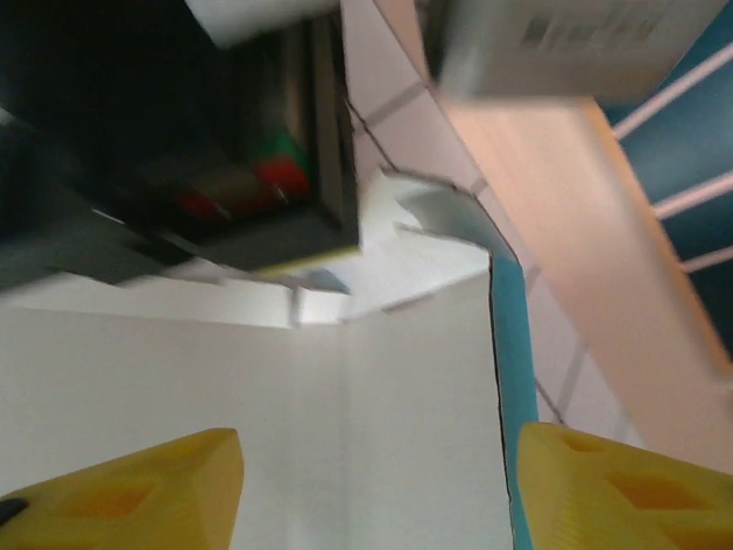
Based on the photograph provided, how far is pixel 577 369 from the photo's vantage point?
446 millimetres

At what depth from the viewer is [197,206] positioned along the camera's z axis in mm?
69

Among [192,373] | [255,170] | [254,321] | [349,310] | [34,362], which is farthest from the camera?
[349,310]

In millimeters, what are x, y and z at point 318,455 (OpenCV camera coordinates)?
(-26, 97, 248)

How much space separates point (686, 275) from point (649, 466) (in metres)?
0.38

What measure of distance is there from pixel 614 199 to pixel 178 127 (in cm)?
38.5

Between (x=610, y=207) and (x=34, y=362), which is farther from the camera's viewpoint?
(x=610, y=207)

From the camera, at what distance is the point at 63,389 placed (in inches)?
7.18

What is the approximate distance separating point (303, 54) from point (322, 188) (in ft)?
0.08

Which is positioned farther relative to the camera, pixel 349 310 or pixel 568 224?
pixel 568 224

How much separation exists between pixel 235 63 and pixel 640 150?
358mm

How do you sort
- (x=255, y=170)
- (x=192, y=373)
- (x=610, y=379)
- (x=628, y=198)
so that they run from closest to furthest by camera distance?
(x=255, y=170) → (x=192, y=373) → (x=628, y=198) → (x=610, y=379)

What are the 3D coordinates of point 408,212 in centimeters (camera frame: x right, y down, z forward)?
(1.4, -2.1, 15.4)

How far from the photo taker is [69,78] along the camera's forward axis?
0.222 feet

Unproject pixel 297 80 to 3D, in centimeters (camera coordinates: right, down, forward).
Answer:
(-1.1, -3.0, 7.1)

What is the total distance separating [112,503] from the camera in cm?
7.2

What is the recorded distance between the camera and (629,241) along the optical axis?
1.255 feet

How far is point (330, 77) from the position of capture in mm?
83

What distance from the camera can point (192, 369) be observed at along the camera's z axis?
0.710 feet

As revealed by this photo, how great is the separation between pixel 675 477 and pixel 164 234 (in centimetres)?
8.4

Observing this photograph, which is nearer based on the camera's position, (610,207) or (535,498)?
(535,498)

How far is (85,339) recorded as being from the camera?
0.19m

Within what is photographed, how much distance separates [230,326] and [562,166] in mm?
294
